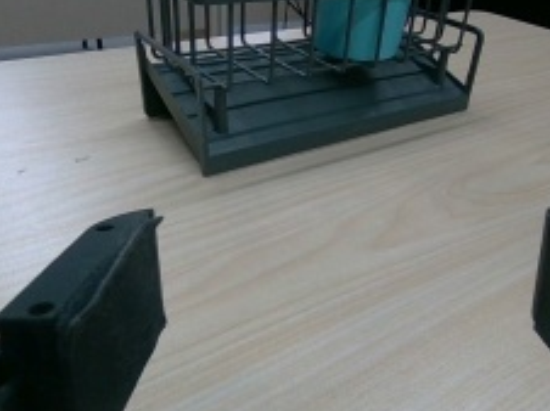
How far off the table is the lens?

about 0.157 meters

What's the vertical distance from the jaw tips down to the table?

about 0.091 meters

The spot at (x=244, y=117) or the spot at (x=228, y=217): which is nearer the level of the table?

the spot at (x=228, y=217)

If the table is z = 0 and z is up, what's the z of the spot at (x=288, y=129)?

about 0.015 meters

